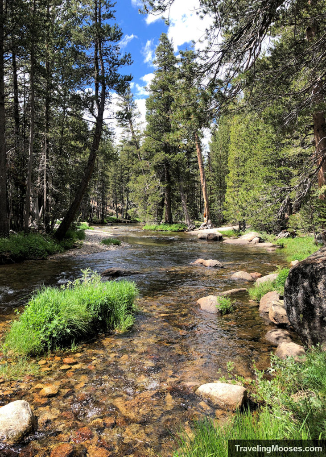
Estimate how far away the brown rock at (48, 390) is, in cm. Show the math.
Endpoints: (39, 393), (58, 390)
Actual size ≈ 23.9 cm
Size in pixels = √((58 − 39)² + (393 − 390)²) = 19 px
Focal length ≈ 240 px
Depth = focal length × actual size ÷ size in pixels = 240 × 23.9 ÷ 19 = 301.9 cm
